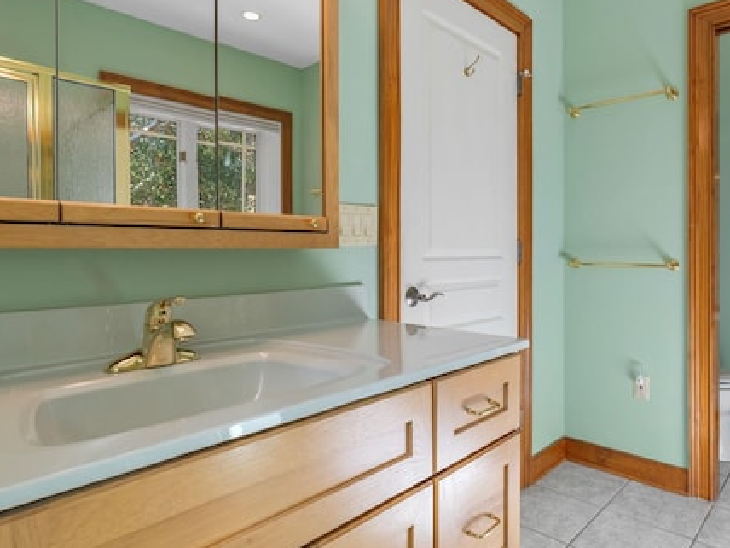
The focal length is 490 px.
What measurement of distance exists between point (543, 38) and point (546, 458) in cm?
197

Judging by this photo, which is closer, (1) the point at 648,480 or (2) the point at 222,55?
(2) the point at 222,55

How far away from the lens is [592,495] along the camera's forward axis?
2.03 m

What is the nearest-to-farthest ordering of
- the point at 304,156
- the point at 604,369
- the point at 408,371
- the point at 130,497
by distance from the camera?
1. the point at 130,497
2. the point at 408,371
3. the point at 304,156
4. the point at 604,369

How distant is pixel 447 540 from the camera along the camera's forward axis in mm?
900

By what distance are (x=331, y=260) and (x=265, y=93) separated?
458mm

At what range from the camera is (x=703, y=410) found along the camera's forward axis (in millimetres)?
1910

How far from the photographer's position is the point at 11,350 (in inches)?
36.0

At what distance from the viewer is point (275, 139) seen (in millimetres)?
1193

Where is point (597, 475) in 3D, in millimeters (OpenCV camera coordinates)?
(1094, 942, 2209)

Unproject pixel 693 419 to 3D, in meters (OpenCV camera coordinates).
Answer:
(1.38, 0.61, 1.93)

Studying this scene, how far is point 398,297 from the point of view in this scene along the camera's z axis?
1531 mm

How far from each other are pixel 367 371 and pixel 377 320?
62 cm

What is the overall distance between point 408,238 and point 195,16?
2.76 ft

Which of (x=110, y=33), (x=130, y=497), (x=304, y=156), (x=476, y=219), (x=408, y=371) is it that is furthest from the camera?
(x=476, y=219)

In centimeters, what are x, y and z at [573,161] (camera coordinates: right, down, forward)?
(103, -55, 230)

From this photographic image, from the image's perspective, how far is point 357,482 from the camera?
0.74 meters

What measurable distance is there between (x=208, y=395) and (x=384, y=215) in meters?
0.74

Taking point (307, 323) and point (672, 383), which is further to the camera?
point (672, 383)

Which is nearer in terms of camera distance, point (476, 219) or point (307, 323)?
point (307, 323)

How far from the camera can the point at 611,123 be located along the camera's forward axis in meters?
2.16

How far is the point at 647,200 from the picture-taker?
6.74 ft

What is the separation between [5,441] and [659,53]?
97.4 inches
